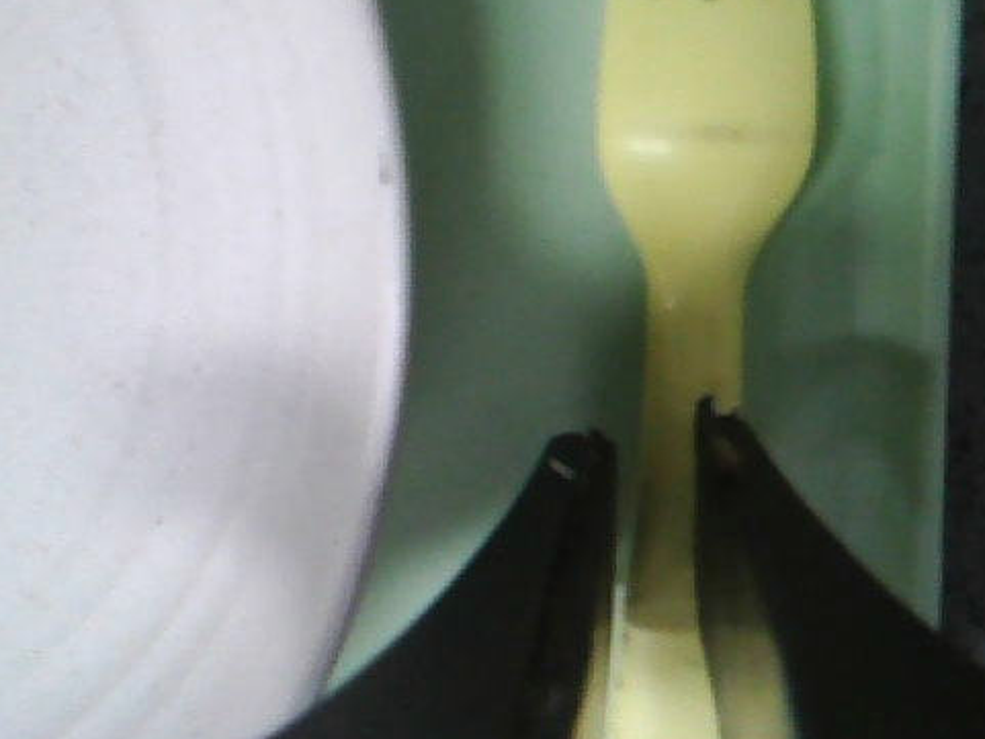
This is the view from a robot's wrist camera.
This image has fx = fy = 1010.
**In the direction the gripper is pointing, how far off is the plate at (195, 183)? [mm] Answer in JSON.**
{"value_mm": 23}

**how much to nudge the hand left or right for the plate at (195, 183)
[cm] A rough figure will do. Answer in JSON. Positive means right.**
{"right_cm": -6}

